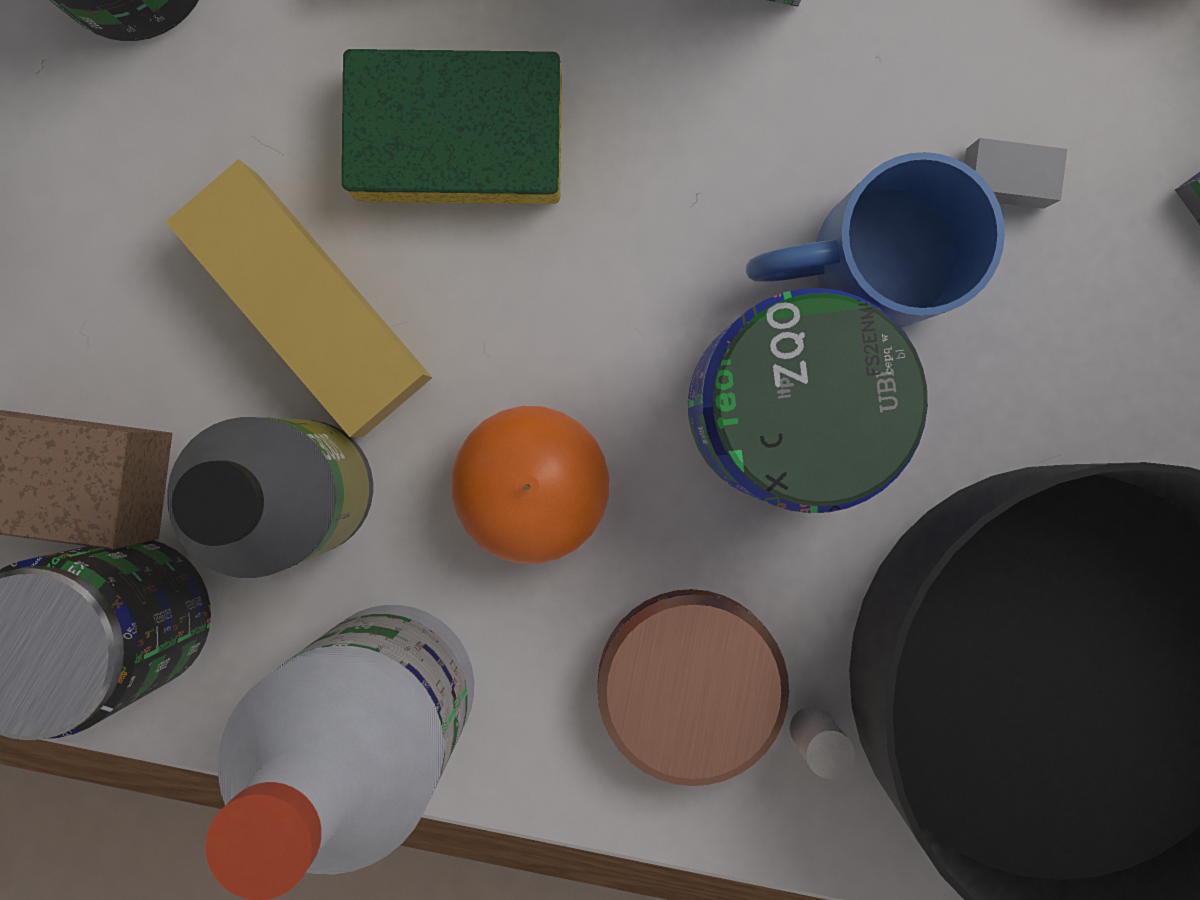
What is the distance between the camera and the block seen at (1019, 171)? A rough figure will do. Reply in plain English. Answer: Depth: 29 in.
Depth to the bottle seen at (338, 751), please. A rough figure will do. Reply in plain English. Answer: About 21 in.
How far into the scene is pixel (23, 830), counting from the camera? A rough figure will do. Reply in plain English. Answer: Roughly 48 in.
